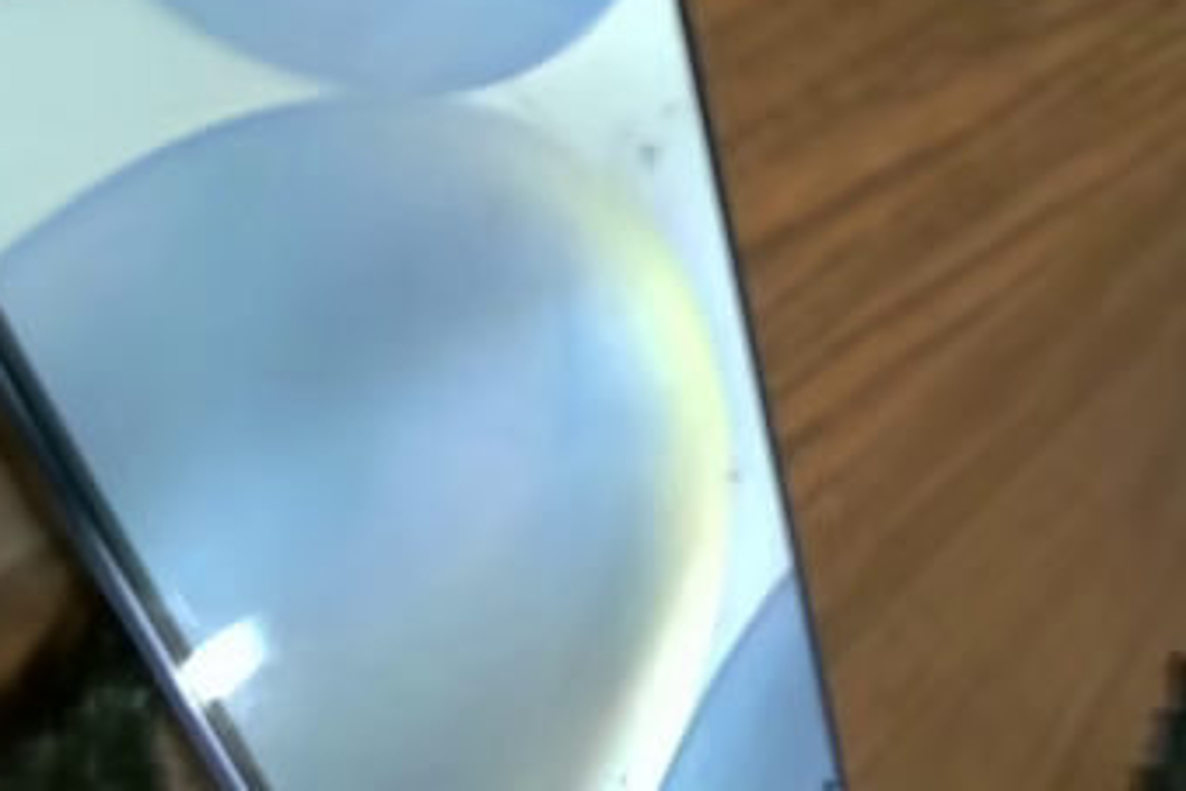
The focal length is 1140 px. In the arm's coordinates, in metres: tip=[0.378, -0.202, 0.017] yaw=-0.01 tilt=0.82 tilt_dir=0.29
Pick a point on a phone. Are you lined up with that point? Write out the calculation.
Phone: pixel (278, 131)
Going straight down, the gripper lands at: (436, 611)
Gap right in the picture ≈ -0.014 m
Gap up in the picture ≈ 0.049 m
Picture right, in the arm's axes = (cos(yaw), sin(yaw)) = (cos(-0.01), sin(-0.01)) = (1.000, -0.010)
Picture up, in the arm's axes = (-sin(yaw), cos(yaw)) = (0.010, 1.000)
Move = gap right · picture right + gap up · picture up = -0.014 · (1.000, -0.010) + 0.049 · (0.010, 1.000) = (-0.014, 0.049) m
New position = tip + move = (0.378, -0.202) + (-0.014, 0.049) = (0.364, -0.153) m
Distance to move = √((-0.014)² + 0.049²) = 0.051 m
Lined up (within 0.02 m)? 0.051 ≥ 0.02, so no
